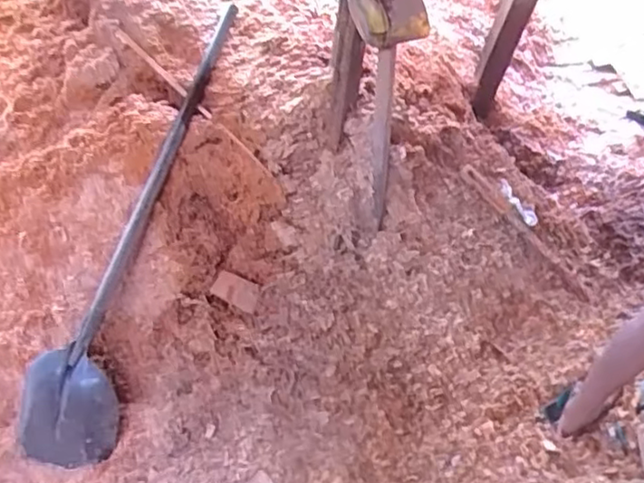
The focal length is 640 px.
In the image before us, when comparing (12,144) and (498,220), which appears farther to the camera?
(498,220)

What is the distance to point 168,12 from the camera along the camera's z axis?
1.851 metres

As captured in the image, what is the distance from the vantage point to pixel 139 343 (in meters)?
1.694

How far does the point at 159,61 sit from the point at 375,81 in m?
0.647

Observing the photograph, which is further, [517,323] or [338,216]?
[517,323]

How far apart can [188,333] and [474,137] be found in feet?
3.967

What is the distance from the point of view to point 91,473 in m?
1.578

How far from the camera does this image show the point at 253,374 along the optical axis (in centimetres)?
166.3

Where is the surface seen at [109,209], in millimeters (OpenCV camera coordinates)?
(-581, -88, 1743)

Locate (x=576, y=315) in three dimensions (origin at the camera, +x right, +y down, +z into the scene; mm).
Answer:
(804, 233, 2051)

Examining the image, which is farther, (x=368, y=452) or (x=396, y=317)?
(x=396, y=317)

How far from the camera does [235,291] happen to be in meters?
1.740

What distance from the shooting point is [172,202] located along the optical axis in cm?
174.7

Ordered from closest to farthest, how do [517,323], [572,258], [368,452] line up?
[368,452]
[517,323]
[572,258]

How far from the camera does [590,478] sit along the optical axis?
5.265 ft

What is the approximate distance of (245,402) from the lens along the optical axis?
1652 millimetres

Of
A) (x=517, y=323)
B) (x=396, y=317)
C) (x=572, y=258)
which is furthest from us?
(x=572, y=258)

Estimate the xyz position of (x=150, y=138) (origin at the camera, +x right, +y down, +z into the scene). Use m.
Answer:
(-0.471, -0.283, 1.756)

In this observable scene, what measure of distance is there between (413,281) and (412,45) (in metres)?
1.008

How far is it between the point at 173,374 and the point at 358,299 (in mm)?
525

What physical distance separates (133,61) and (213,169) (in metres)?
0.405

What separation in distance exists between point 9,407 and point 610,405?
1.606 meters

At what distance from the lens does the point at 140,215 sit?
172.0 cm
